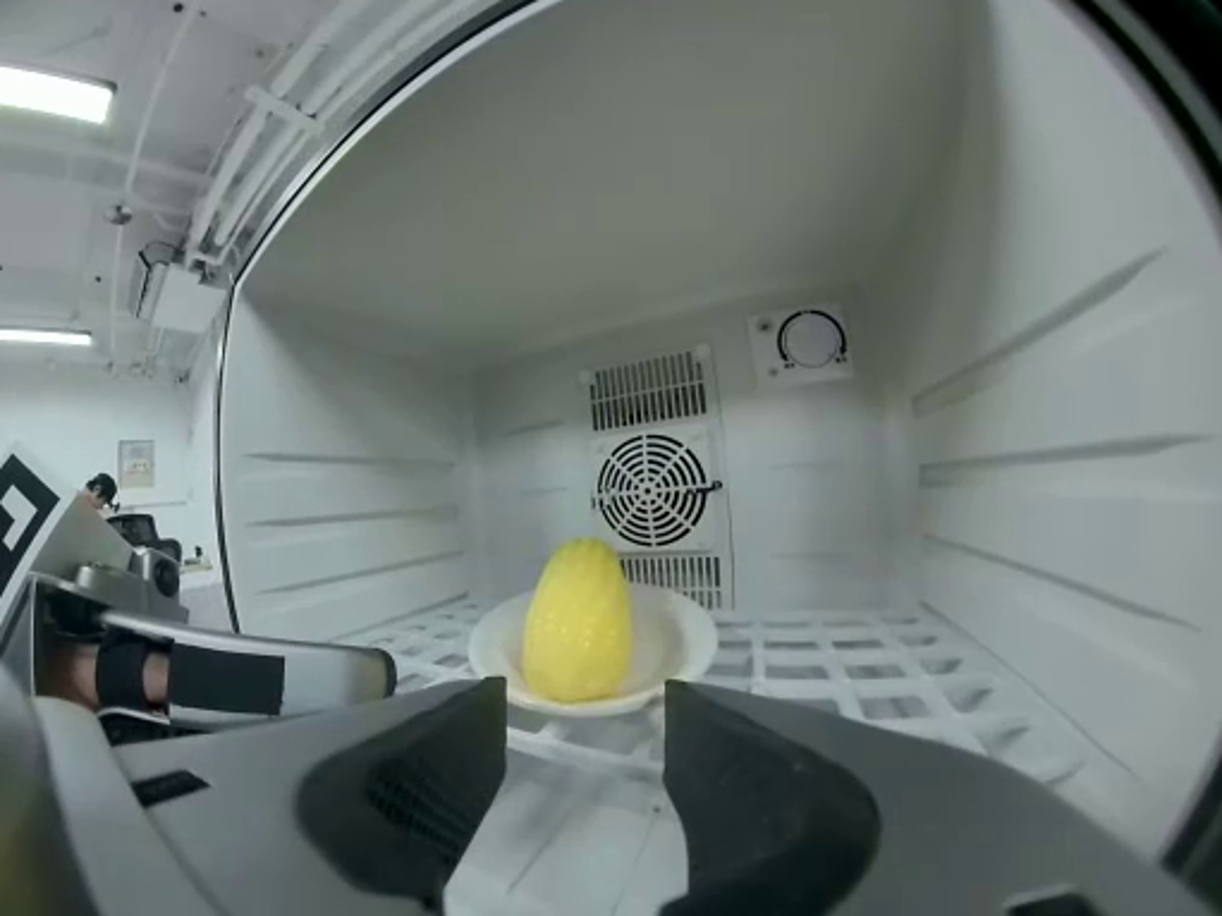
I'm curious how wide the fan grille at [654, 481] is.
Looks like 8.2 centimeters.
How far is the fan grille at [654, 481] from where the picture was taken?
Approximately 25.4 centimeters.
